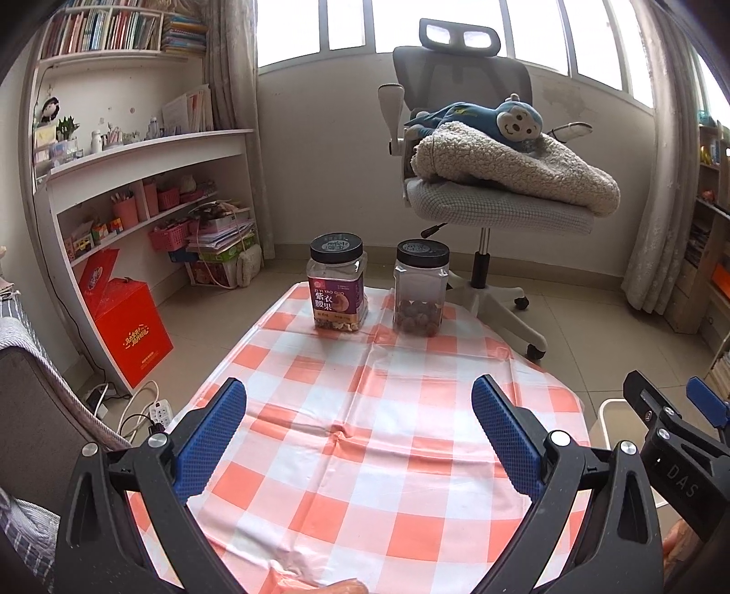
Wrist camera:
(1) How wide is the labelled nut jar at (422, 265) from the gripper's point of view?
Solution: About 0.090 m
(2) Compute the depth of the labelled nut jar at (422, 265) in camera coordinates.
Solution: About 0.461 m
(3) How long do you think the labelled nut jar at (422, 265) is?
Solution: About 0.180 m
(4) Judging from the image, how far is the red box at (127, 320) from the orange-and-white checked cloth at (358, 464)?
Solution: About 0.879 m
